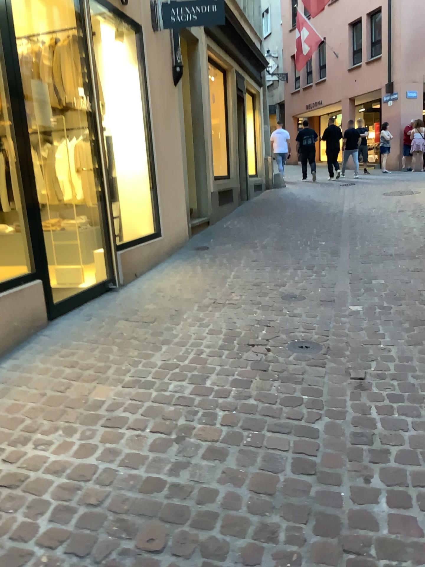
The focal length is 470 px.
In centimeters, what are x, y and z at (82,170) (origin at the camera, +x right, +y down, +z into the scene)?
(-109, -89, 396)

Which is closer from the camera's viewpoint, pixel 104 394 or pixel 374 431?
pixel 374 431

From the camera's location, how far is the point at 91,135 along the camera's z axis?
157 inches

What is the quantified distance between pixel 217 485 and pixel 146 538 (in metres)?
0.31

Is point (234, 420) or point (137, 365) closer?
point (234, 420)

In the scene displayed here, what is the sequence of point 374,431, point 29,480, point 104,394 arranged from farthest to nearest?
1. point 104,394
2. point 374,431
3. point 29,480

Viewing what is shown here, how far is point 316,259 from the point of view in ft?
15.7

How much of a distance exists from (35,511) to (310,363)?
1.52m

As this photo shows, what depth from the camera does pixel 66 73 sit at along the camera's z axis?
3.71 meters

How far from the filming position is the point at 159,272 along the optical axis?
15.0ft

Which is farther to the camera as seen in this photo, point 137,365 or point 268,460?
point 137,365

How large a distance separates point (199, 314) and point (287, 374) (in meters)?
1.06

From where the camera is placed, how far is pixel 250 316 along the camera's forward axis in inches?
129

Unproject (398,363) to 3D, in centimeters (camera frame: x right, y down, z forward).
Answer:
(97, 44, 245)

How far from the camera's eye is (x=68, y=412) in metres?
2.18

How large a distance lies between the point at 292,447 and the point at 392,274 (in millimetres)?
2577

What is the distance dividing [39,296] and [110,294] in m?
0.79

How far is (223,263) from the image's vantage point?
15.7ft

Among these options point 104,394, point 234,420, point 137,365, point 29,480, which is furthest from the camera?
point 137,365

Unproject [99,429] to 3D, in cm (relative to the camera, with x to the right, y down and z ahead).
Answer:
(-48, 66, 204)

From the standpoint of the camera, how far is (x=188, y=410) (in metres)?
2.17

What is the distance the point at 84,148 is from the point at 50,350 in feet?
6.18

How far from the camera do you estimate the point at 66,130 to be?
3.78 m
